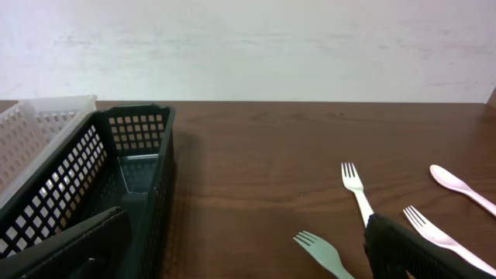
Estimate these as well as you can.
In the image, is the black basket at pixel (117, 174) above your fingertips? Yes.
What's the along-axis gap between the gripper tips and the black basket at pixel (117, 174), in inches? About 10.0 inches.
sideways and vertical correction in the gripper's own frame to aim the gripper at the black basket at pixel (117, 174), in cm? Move 19.9 centimetres left and 13.9 centimetres down.
